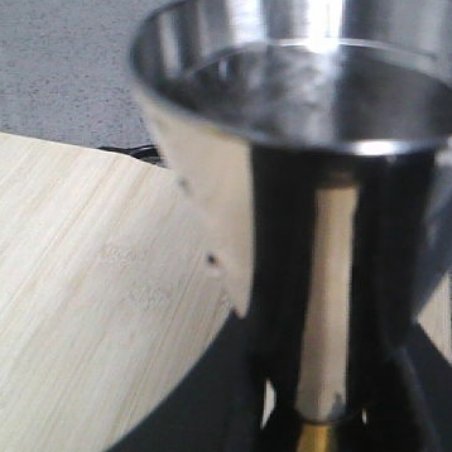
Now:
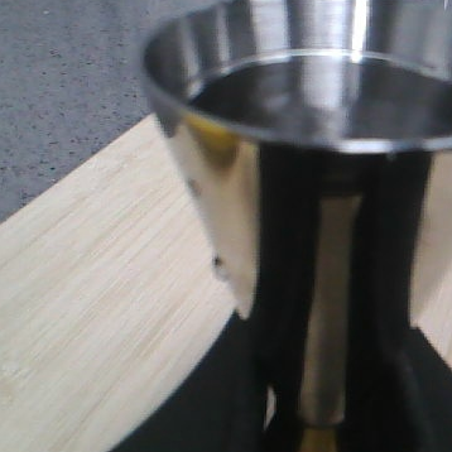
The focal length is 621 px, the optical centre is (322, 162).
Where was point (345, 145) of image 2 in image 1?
moved
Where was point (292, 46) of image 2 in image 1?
moved
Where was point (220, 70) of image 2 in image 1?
moved
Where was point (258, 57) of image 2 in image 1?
moved
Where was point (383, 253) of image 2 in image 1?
on the gripper
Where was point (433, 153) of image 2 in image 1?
on the gripper
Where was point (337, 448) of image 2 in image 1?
moved
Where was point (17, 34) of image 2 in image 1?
out of view
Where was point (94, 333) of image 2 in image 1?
out of view
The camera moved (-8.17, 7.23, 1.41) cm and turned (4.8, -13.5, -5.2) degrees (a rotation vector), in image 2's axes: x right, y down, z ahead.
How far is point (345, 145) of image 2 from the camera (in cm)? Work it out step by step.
Same point in image 1: it moved, so can't triangulate
Depth by eye ≈ 5.5 cm
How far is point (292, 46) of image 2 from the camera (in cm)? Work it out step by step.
Same point in image 1: it moved, so can't triangulate
Depth by eye ≈ 10.5 cm
